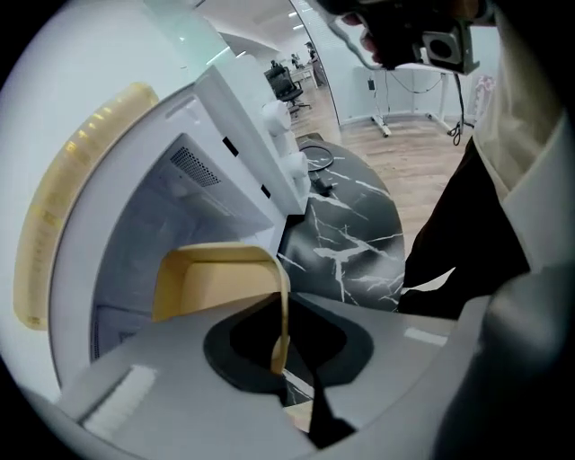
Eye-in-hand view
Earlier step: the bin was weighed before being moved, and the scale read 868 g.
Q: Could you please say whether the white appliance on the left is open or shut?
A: It is open.
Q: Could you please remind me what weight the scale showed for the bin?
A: 868 g
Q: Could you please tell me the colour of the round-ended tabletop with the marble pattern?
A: The marble-patterned tabletop is black with white veins.
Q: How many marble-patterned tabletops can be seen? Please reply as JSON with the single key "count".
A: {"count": 1}
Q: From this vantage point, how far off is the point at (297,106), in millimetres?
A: I'd estimate 2510 millimetres.
